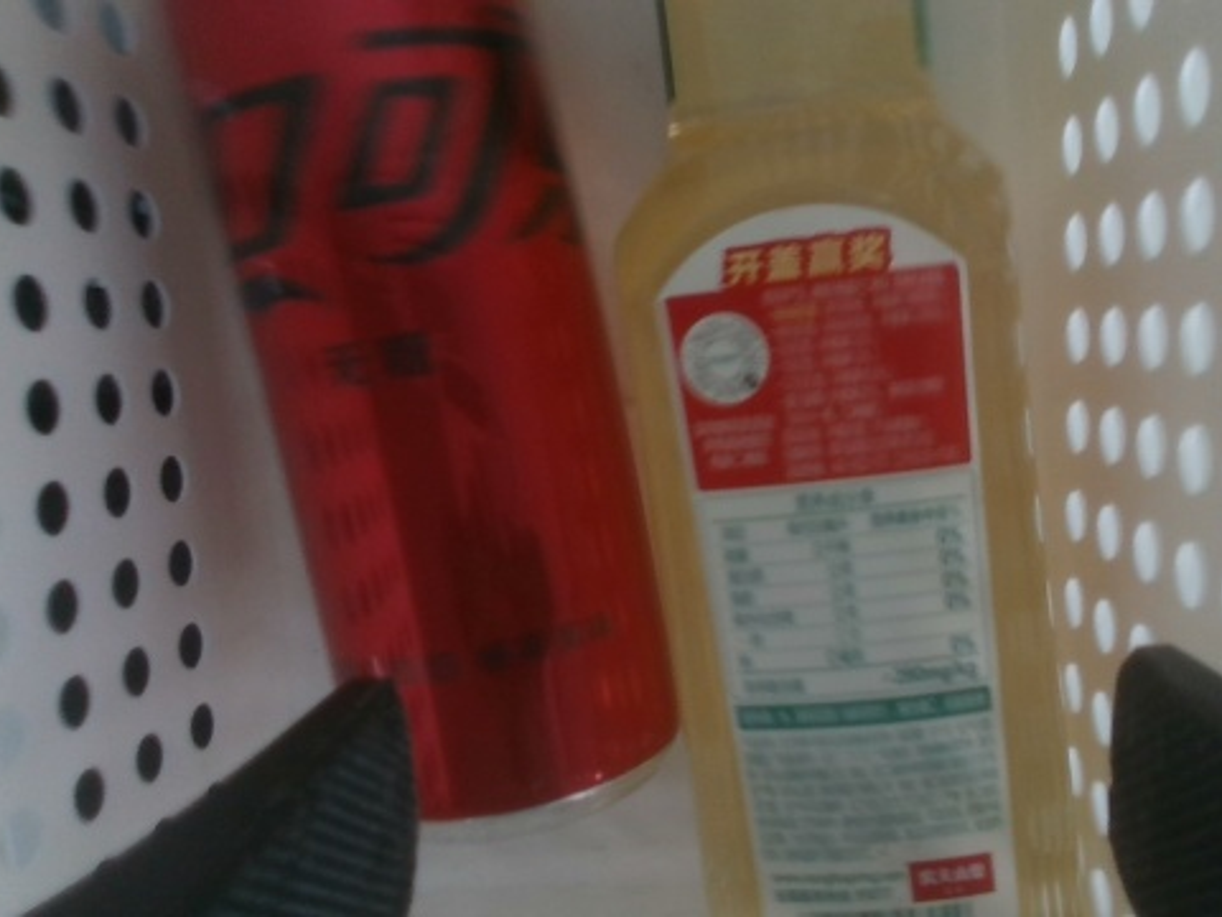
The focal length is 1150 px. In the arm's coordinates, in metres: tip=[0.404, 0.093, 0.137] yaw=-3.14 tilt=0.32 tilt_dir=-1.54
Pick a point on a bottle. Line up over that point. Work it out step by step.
Bottle: pixel (821, 281)
Where the gripper would land: (766, 657)
Gap right in the picture ~ 0.009 m
Gap up in the picture ~ 0.054 m
Picture right, in the arm's axes = (cos(yaw), sin(yaw)) = (cos(-3.14), sin(-3.14)) = (-1.000, -0.002)
Picture up, in the arm's axes = (-sin(yaw), cos(yaw)) = (0.002, -1.000)
Move = gap right * picture right + gap up * picture up = 0.009 * (-1.000, -0.002) + 0.054 * (0.002, -1.000) = (-0.009, -0.054) m
Goal = tip + move = (0.404, 0.093) + (-0.009, -0.054) = (0.395, 0.039) m
Length of the move = sqrt((-0.009)**2 + (-0.054)**2) = 0.055 m
Lined up before moving (within 0.02 m)? 0.055 >= 0.02, so no
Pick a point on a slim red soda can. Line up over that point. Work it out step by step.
Slim red soda can: pixel (423, 317)
Where the gripper would land: (766, 657)
Gap right in the picture ~ -0.051 m
Gap up in the picture ~ 0.052 m
Picture right, in the arm's axes = (cos(yaw), sin(yaw)) = (cos(-3.14), sin(-3.14)) = (-1.000, -0.002)
Picture up, in the arm's axes = (-sin(yaw), cos(yaw)) = (0.002, -1.000)
Move = gap right * picture right + gap up * picture up = -0.051 * (-1.000, -0.002) + 0.052 * (0.002, -1.000) = (0.051, -0.052) m
Goal = tip + move = (0.404, 0.093) + (0.051, -0.052) = (0.455, 0.041) m
Length of the move = sqrt(0.051**2 + (-0.052)**2) = 0.073 m
Lined up before moving (within 0.02 m)? 0.073 >= 0.02, so no
